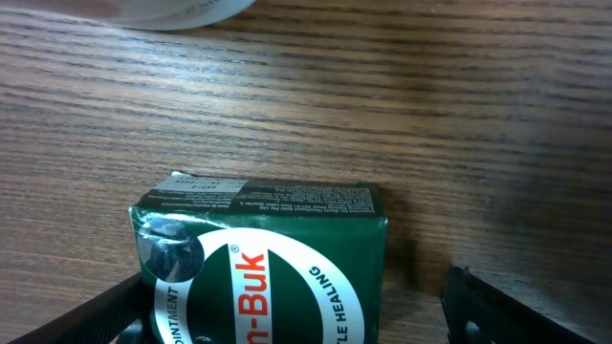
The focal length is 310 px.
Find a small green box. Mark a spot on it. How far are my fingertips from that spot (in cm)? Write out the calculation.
Where the fingertips would meet: pixel (303, 282), depth ≈ 9.5 cm
Small green box: pixel (262, 248), depth ≈ 7.5 cm
Ahead = object depth − fingertip depth = 7.5 − 9.5 = -2.0 cm
Right of the fingertips ≈ -1.0 cm
Down from the fingertips ≈ -1.5 cm
Total distance = √(ahead² + right² + down²) = √((-2.0)² + (-1.0)² + (-1.5)²) = 2.7 cm
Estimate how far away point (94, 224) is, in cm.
11.0
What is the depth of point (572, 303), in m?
0.095
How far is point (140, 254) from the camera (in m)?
0.078
